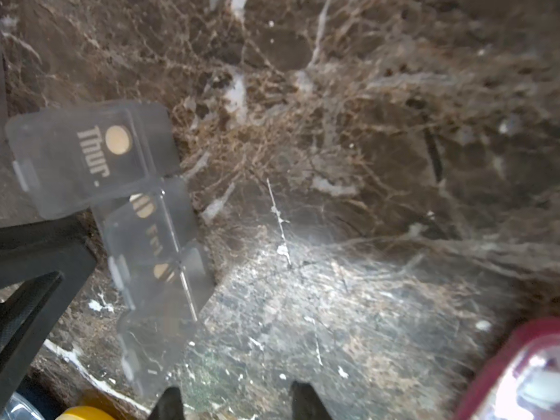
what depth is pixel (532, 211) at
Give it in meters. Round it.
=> From where the picture was taken, pixel (532, 211) is about 0.11 m away.
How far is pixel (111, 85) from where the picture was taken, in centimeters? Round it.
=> In camera coordinates, pixel (111, 85) has a depth of 13 cm.
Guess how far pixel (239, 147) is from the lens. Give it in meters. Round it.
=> Pixel (239, 147) has a depth from the camera of 0.12 m.
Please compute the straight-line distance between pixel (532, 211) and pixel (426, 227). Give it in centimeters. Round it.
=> A string stretched from pixel (532, 211) to pixel (426, 227) would measure 3 cm.
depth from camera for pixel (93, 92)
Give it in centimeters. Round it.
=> The distance from the camera to pixel (93, 92) is 13 cm.
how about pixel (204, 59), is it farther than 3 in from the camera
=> yes
